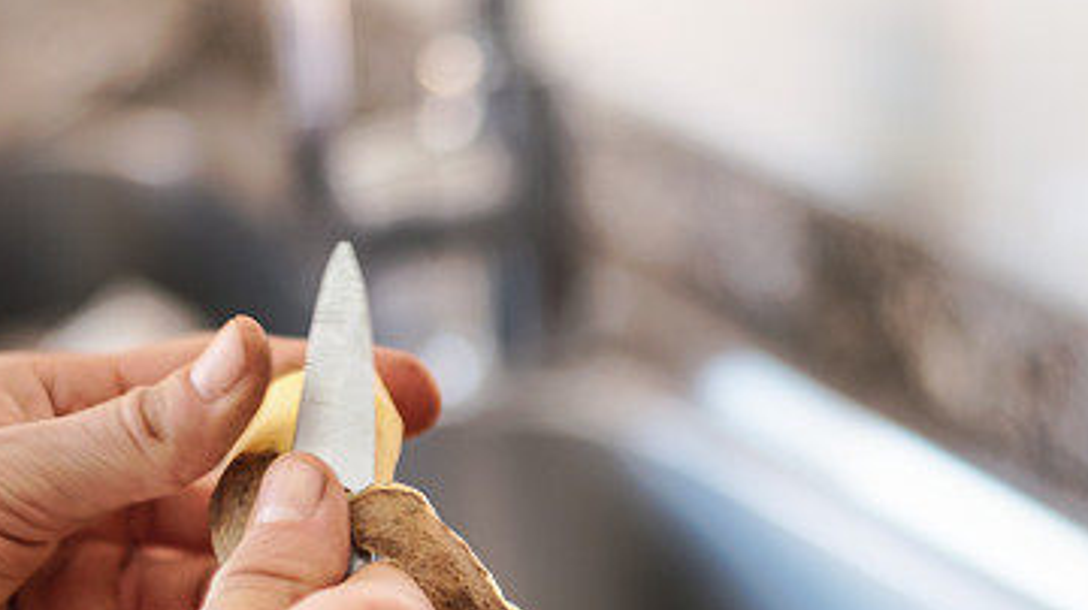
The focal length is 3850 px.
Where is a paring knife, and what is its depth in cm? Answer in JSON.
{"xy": [340, 375], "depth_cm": 86.6}
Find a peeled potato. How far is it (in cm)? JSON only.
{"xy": [279, 442], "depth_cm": 88.0}
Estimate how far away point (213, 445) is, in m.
0.88
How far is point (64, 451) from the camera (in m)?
0.89
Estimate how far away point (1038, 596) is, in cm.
126.2
